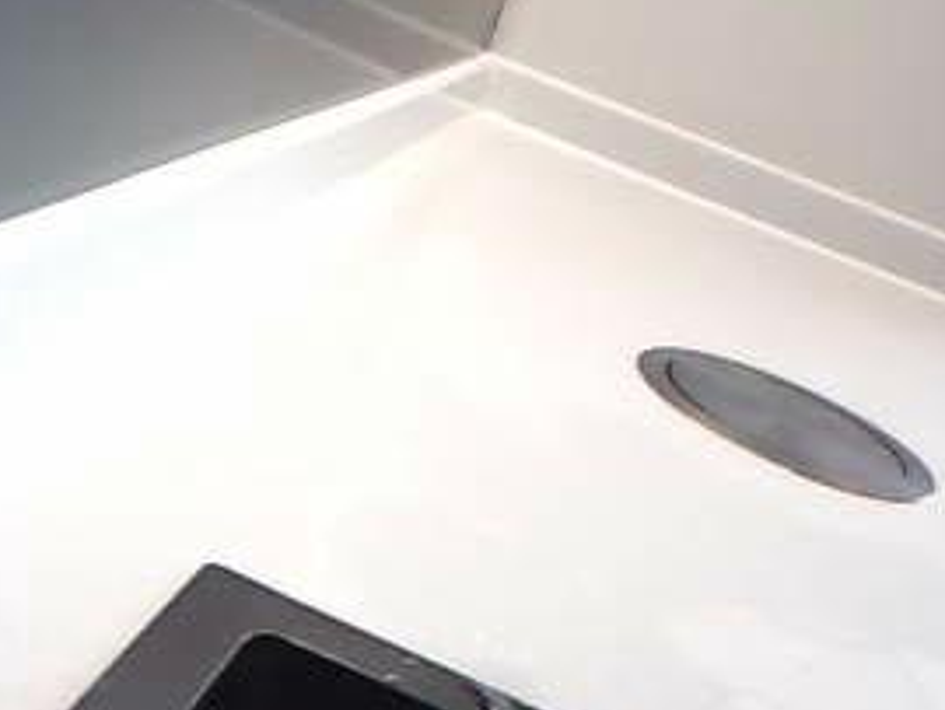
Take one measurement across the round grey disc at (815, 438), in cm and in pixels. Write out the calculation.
Actual size ≈ 16.2 cm
Endpoints: (645, 353), (926, 494)
Apparent size = √((926 - 645)² + (494 - 353)²) = 314 px
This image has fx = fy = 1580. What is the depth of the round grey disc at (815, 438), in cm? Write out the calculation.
Depth = focal length × actual size / apparent size = 1580 × 16.2 / 314 = 81.5 cm
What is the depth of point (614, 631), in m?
0.541
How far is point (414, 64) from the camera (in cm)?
112.4
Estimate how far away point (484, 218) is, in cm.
105.6
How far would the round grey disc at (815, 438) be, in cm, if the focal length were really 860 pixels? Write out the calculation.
Depth = focal length × actual size / apparent size = 860 × 16.2 / 314 = 44.4 cm
